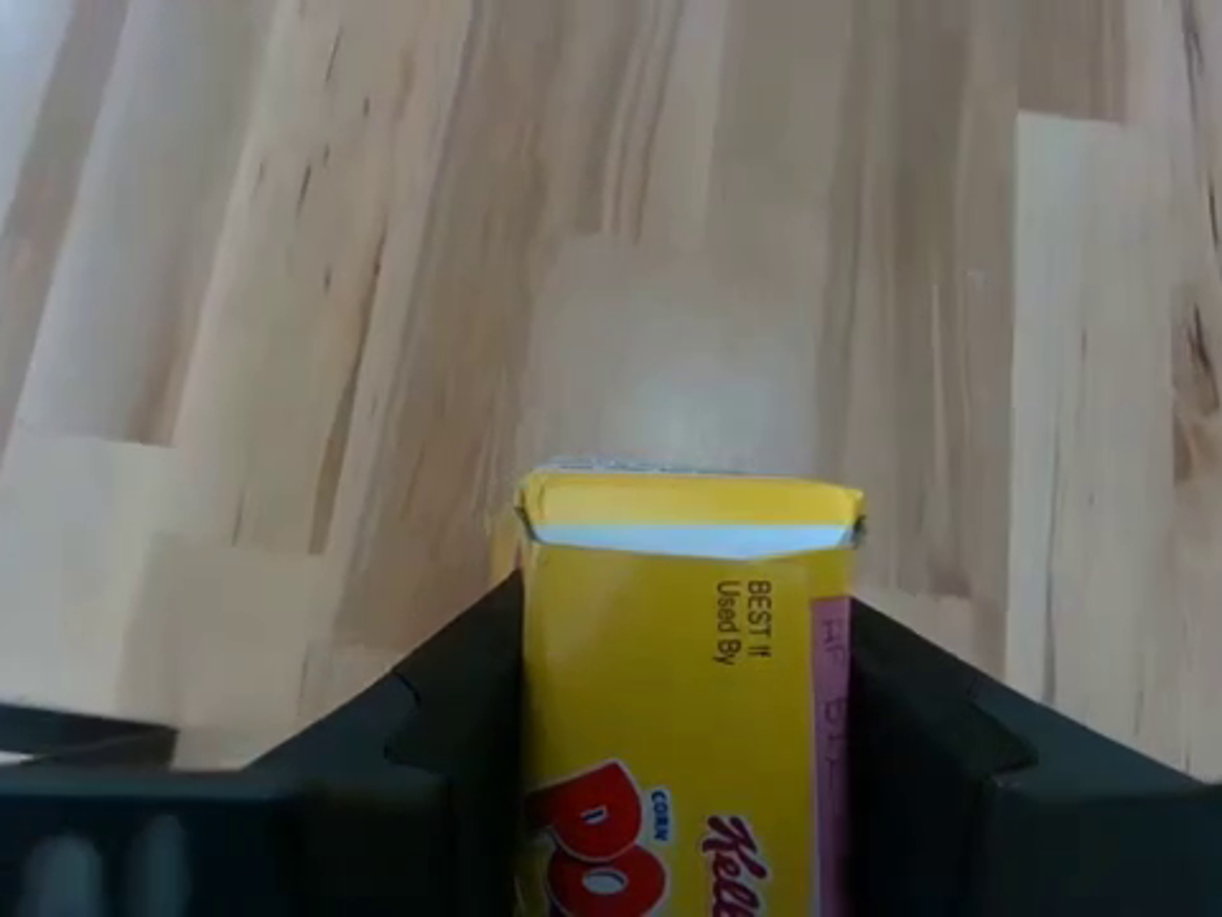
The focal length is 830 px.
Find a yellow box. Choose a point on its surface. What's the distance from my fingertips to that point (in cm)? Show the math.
Where the fingertips would meet: pixel (672, 610), depth ≈ 11.0 cm
Yellow box: pixel (683, 564), depth ≈ 7.4 cm
Forward = object depth - fingertip depth = 7.4 - 11.0 = -3.6 cm
Right of the fingertips ≈ -0.2 cm
Down from the fingertips ≈ -1.0 cm
Straight-line distance = sqrt(forward^2 + right^2 + down^2) = sqrt((-3.6)^2 + (-0.2)^2 + (-1.0)^2) = 3.7 cm
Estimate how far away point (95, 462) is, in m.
0.219
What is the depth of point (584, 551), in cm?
7.6
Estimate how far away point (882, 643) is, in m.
0.082
